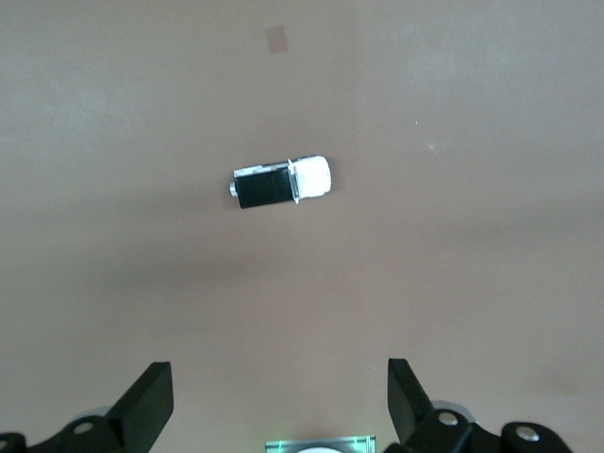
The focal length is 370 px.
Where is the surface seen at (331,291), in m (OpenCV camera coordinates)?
(0.041, 0.093, 0.561)

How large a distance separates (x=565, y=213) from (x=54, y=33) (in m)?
0.732

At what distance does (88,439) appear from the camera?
9.9 cm

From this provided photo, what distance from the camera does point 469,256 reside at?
21.37 inches

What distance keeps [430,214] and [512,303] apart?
0.201m

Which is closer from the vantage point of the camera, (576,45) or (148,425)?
(148,425)

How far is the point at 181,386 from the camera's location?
0.614 metres

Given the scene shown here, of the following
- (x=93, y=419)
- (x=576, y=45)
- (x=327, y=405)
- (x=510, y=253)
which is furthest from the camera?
(x=327, y=405)

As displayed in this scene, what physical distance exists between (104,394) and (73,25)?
56.4 centimetres

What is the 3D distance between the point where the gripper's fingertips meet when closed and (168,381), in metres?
0.048

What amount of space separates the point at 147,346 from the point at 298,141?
0.408 metres

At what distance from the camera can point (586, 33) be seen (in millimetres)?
455

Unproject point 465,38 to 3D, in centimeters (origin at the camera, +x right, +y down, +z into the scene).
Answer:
(20.3, -24.3, 45.8)

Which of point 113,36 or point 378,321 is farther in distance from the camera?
point 378,321

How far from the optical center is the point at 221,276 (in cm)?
55.6

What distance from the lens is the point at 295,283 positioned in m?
0.558

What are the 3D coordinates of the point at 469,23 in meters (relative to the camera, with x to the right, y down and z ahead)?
(0.206, -0.259, 0.453)

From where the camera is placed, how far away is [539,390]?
0.611 m

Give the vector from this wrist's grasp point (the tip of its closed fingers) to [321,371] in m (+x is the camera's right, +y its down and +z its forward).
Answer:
(0.037, 0.171, 0.439)

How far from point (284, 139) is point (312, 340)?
315 millimetres

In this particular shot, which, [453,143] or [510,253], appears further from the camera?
[510,253]

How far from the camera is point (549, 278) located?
1.811 feet

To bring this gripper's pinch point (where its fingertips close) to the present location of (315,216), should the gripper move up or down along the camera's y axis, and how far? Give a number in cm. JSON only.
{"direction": "up", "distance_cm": 8.2}

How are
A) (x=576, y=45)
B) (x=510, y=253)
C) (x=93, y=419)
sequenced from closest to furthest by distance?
(x=93, y=419), (x=576, y=45), (x=510, y=253)

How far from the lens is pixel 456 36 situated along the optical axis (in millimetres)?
457

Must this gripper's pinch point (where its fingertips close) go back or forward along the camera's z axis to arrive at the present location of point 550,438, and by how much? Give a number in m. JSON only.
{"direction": "back", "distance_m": 0.071}

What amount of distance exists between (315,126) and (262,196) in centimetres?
11.8
